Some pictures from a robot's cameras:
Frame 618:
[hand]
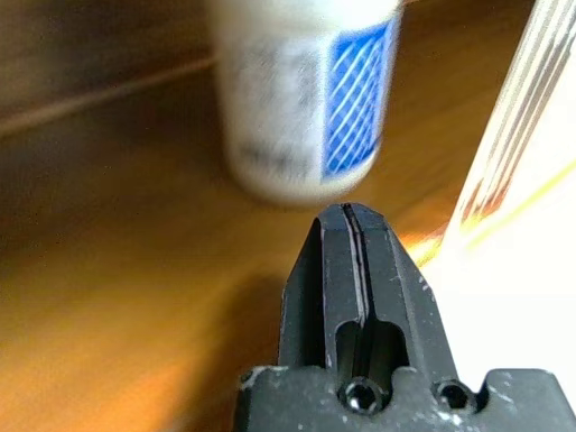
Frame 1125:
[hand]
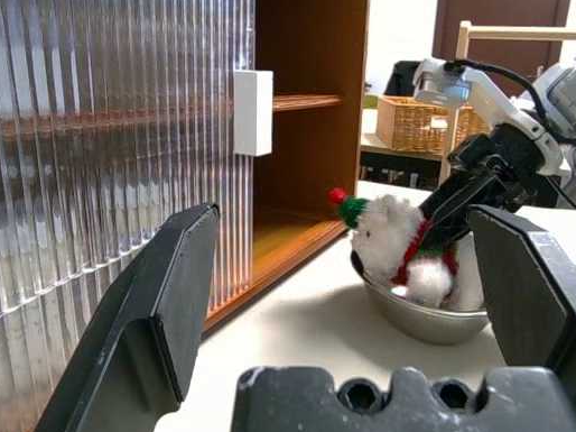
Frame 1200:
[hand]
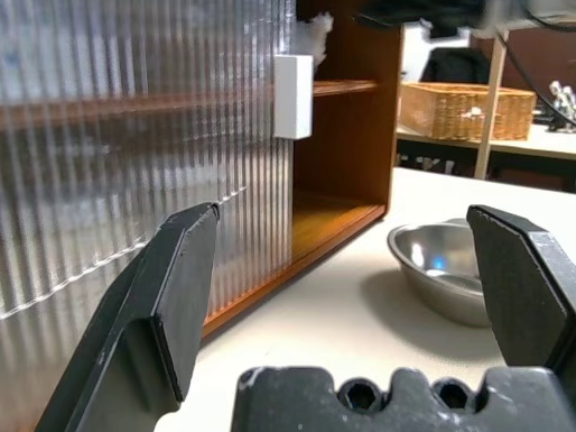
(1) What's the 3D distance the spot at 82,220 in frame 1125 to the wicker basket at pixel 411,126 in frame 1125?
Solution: 99.2 cm
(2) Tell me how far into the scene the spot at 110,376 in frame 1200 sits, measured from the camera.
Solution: 6.5 cm
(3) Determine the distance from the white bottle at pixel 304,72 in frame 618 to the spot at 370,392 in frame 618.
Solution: 9.2 cm
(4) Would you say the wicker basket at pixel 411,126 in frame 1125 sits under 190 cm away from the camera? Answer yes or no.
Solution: Yes
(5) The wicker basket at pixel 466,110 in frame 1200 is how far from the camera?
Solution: 111.3 cm
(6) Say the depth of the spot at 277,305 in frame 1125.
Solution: 37.3 cm
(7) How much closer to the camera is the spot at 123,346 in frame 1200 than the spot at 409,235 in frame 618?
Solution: 7.8 cm
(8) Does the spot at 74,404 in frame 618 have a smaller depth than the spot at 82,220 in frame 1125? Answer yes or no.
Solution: Yes
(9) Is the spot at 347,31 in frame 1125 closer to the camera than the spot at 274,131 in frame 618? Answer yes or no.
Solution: No
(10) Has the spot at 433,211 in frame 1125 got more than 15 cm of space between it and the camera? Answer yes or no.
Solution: Yes
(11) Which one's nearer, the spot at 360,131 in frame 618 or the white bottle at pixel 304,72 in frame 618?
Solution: The white bottle at pixel 304,72 in frame 618
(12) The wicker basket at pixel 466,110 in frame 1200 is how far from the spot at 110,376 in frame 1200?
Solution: 119.7 cm
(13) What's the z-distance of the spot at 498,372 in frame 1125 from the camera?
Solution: 6.0 cm
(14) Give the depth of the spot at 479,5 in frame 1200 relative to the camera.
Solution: 39.3 cm
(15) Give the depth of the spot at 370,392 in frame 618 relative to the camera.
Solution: 6.1 cm
